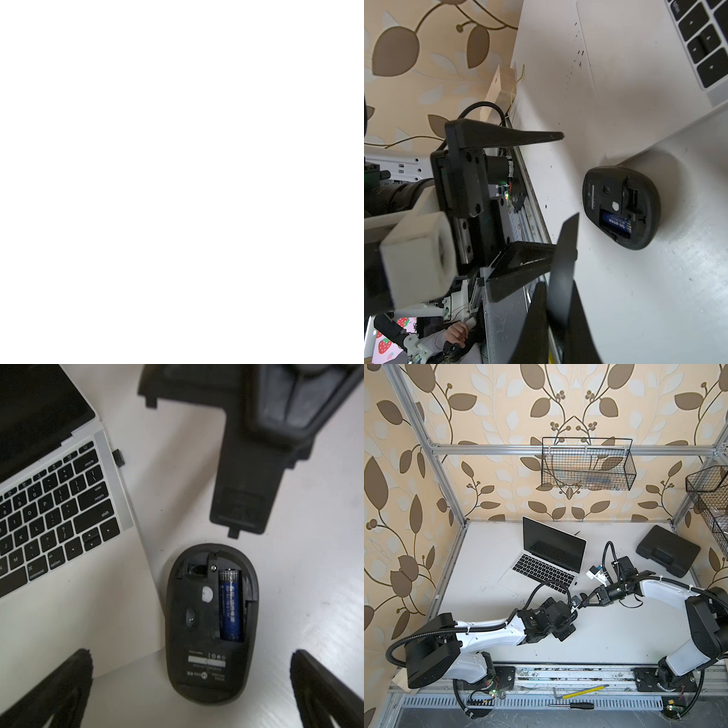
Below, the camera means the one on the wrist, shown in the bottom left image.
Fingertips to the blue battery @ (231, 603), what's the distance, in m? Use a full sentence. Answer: Measured from the fingertips, the blue battery @ (231, 603) is 0.045 m away.
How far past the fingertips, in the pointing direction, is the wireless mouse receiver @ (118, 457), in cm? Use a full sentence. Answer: Only counting the approach direction, the wireless mouse receiver @ (118, 457) is forward of the fingertip plane by 15.0 cm.
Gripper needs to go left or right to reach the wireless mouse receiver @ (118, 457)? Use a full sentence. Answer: For alignment with the wireless mouse receiver @ (118, 457), the direction of travel is left.
